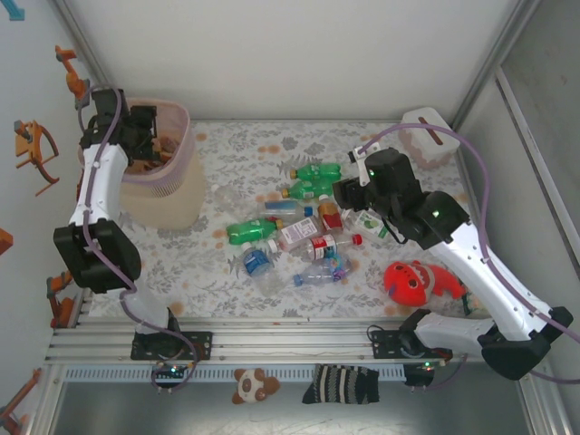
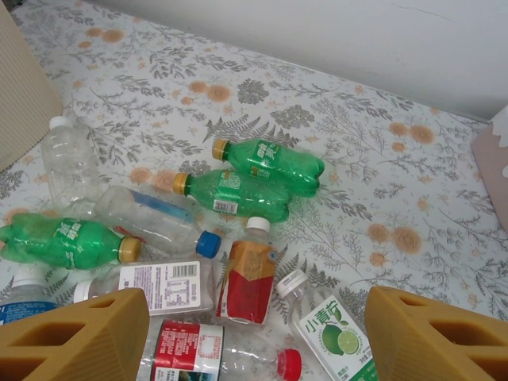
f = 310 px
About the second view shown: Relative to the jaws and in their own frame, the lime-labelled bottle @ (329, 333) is 3 inches right, 9 inches down and 7 inches forward.
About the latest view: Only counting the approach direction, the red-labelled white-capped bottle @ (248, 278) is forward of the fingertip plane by 8 inches.
